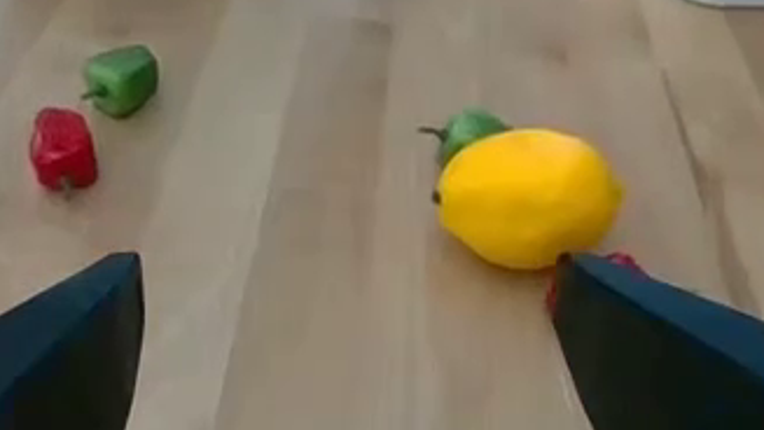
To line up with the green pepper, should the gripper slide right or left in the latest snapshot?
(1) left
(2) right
1

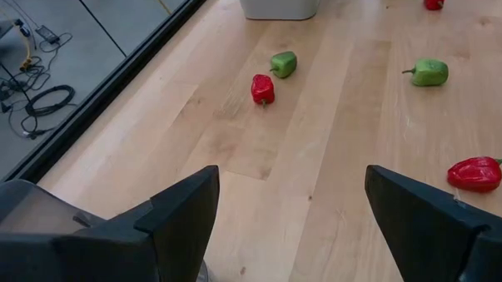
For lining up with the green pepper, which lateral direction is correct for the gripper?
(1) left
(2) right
2

